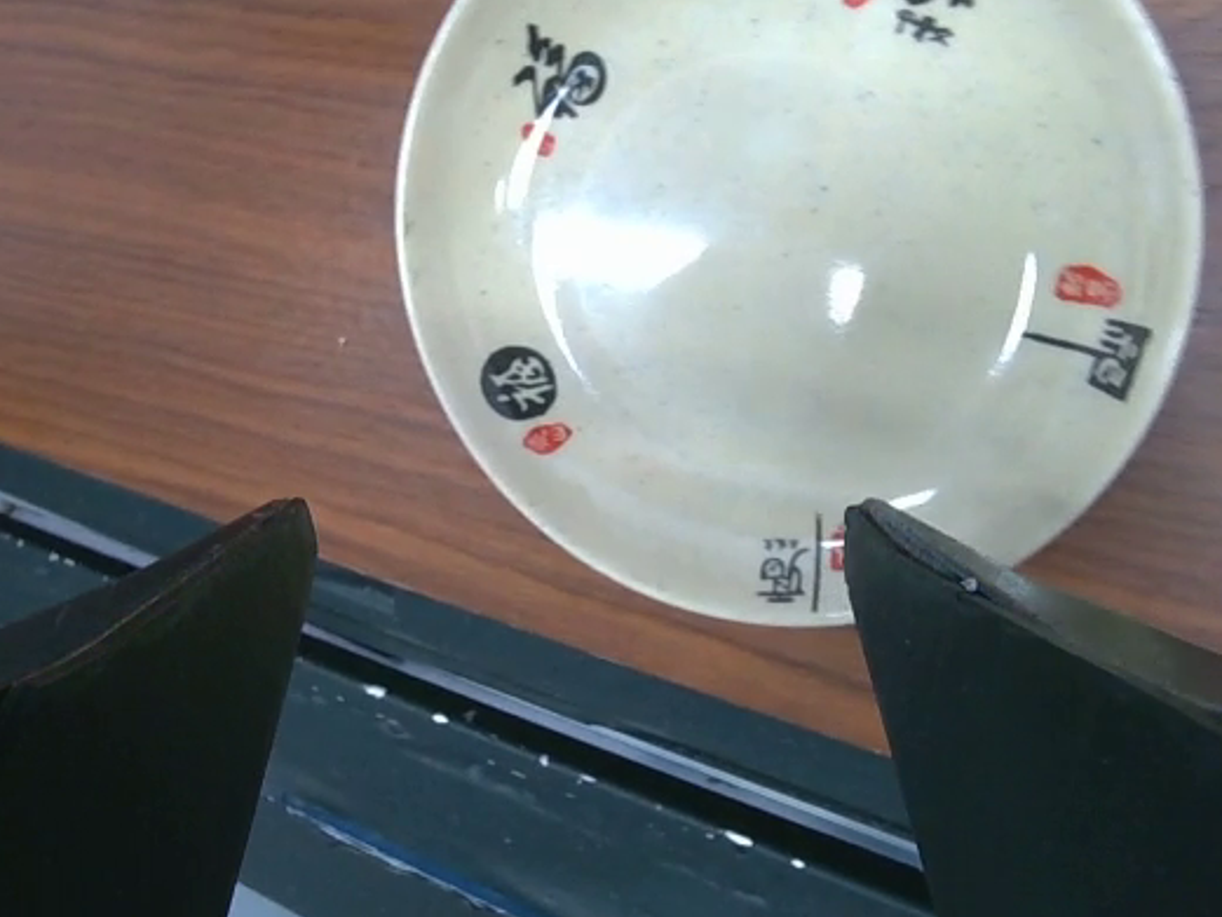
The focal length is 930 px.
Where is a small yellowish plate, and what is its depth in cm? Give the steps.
Location: (798, 219)
Opposite edges: (397, 229), (1202, 229)
Apparent size = 1202 - 397 = 805 px
True size ≈ 14.9 cm
Distance from the camera = focal length · true size / apparent size = 930 · 14.9 / 805 = 17.2 cm
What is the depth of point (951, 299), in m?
0.172
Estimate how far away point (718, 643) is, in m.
0.224
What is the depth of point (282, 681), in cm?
13.5
